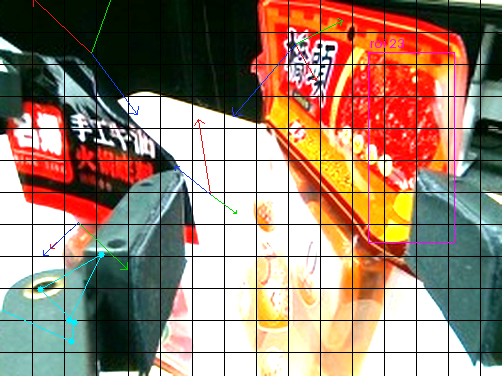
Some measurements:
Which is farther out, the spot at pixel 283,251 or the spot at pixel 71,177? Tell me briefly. The spot at pixel 283,251.
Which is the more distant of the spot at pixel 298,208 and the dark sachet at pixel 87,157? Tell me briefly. The spot at pixel 298,208, I'd say.
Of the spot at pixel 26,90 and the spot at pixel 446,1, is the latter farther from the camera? Yes
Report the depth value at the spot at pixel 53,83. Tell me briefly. The spot at pixel 53,83 sits about 15.9 centimeters away.
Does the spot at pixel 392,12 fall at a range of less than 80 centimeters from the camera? No
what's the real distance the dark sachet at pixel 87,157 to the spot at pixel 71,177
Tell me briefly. Straight line: 1.6 centimeters.
